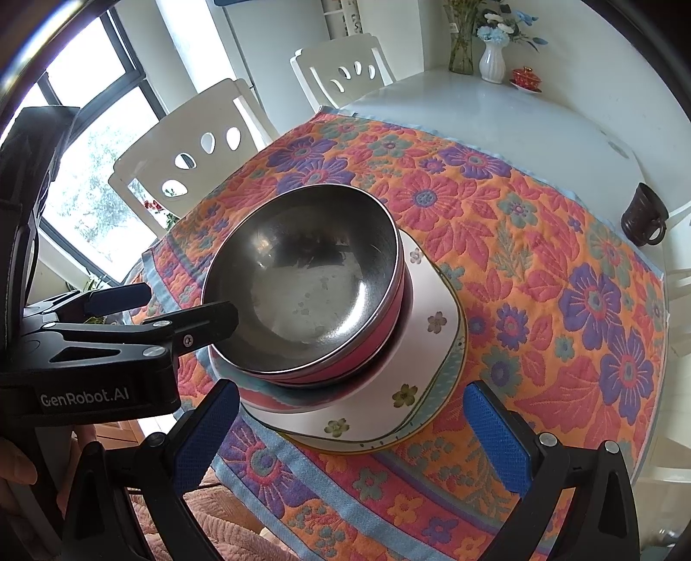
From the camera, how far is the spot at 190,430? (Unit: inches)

2.7

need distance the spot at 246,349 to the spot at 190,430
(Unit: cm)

6.3

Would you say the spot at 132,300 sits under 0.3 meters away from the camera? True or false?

true

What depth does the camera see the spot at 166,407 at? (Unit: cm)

6.7

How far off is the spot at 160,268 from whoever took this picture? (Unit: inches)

12.2

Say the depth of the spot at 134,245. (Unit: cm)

142.7

